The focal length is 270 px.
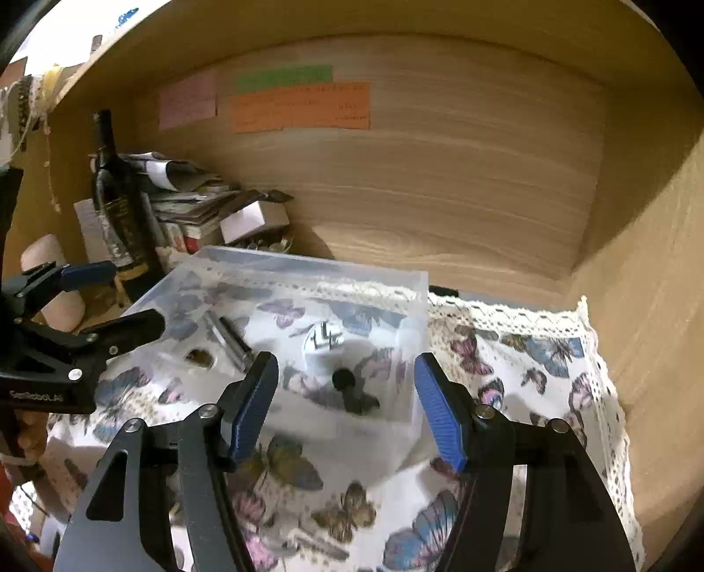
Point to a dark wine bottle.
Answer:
[117,193]

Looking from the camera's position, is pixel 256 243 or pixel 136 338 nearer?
pixel 136 338

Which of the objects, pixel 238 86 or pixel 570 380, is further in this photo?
pixel 238 86

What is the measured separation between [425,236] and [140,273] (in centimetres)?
39.5

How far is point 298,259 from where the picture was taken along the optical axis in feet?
0.892

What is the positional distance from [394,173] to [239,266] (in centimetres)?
22.7

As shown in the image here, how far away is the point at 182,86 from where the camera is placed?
0.293 m

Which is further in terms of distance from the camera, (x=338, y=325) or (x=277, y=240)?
(x=277, y=240)

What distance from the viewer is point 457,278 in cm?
36.5

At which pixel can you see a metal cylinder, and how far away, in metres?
(229,336), 0.265 metres

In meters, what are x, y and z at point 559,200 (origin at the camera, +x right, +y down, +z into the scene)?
(0.275, -0.118, 0.254)

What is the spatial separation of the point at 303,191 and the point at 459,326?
0.270 m

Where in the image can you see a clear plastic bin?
(413, 308)

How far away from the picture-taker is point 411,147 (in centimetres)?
28.8

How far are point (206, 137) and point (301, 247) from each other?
247 mm

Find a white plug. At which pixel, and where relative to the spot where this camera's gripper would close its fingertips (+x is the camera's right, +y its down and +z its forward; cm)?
(323, 341), offset (-1.9, 0.5, 9.9)

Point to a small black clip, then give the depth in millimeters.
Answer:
(352, 391), 224 millimeters

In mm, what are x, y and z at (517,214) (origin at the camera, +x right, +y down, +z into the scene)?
(220, -100, 288)

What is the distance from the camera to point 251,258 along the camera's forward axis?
296mm

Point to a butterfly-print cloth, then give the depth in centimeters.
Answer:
(528, 365), 23.6 centimeters

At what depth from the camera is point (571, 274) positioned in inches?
11.39

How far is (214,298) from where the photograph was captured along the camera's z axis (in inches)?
12.78

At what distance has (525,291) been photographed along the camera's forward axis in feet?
1.104
